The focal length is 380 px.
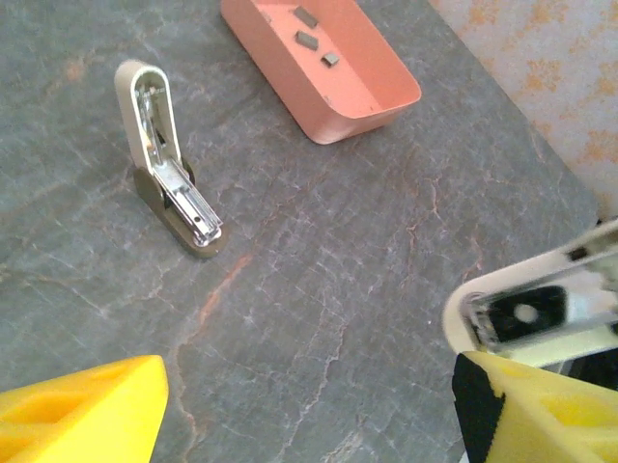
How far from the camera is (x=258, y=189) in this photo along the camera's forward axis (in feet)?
0.902

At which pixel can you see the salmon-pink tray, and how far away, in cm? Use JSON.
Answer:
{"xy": [372, 96], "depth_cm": 39.4}

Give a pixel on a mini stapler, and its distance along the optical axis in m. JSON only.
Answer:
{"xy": [166, 164], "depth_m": 0.219}

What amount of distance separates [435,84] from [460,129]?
7.2 centimetres

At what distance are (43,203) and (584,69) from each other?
66.8 centimetres

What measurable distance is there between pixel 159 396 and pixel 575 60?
26.67 inches

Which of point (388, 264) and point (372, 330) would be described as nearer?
point (372, 330)

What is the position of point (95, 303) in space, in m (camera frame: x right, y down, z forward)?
(-0.107, 0.036, 0.194)

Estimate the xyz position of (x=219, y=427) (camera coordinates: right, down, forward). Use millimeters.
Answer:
(-44, 101, 195)

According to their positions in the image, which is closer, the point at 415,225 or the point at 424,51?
the point at 415,225

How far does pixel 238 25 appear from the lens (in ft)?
1.075

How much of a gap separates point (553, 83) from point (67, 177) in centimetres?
64.8

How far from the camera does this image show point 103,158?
23.1 centimetres

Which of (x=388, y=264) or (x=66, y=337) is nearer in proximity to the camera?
(x=66, y=337)

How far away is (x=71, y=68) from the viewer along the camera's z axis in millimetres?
249

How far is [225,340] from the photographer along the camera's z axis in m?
0.216

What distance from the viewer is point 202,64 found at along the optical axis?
0.306 metres

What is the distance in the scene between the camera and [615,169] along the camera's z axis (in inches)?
21.77

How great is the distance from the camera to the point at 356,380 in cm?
24.3
